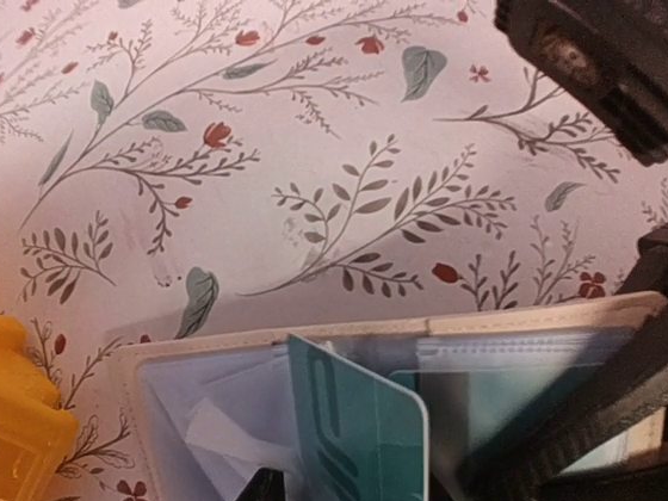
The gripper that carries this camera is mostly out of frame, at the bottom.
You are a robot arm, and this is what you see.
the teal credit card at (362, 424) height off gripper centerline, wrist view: Up: 0.023 m.
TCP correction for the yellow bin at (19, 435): Left: 0.095 m and up: 0.008 m.
